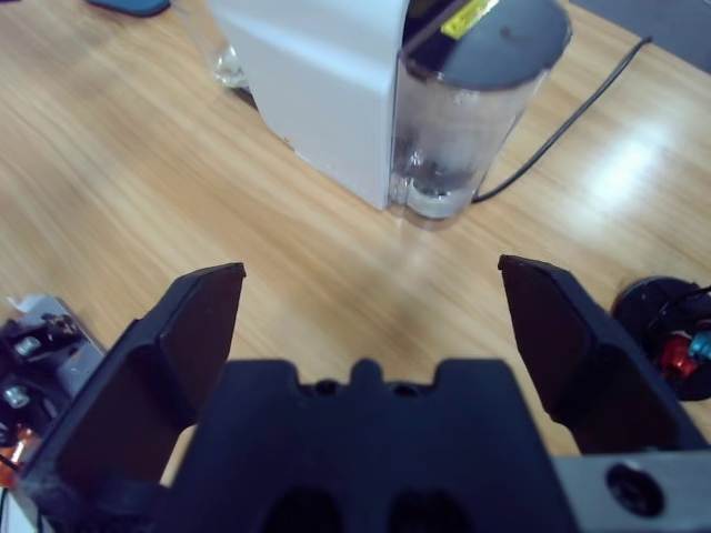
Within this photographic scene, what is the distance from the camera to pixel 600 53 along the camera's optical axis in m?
0.407

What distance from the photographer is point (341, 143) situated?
28.4cm

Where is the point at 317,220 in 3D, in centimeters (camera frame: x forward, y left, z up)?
(33.8, 4.9, 6.3)

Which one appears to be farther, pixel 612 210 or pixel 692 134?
pixel 692 134

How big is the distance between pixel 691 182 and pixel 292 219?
42.6 cm

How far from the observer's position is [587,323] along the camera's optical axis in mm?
76

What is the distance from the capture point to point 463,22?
189mm

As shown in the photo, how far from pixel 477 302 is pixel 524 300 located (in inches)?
8.30

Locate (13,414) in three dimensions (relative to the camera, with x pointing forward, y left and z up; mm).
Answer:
(250, 279, -106)

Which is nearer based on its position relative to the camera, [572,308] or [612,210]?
[572,308]

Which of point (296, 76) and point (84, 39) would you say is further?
point (84, 39)

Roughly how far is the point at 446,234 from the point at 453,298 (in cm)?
6.6

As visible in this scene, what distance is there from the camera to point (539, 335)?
0.308 feet

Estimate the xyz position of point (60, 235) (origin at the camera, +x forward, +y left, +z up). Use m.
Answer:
(0.338, 0.317, 0.048)

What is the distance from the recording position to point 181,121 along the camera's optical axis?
15.17 inches

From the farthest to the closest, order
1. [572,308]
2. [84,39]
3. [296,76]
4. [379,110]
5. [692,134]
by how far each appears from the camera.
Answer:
[84,39] → [692,134] → [296,76] → [379,110] → [572,308]

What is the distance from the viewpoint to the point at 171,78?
1.343 ft

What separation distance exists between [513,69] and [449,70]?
0.035m

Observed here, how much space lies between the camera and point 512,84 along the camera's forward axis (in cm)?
17.3

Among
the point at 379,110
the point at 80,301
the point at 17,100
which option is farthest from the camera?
the point at 17,100

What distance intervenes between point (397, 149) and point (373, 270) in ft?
0.369

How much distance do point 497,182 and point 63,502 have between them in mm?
380

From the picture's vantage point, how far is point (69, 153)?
0.374m
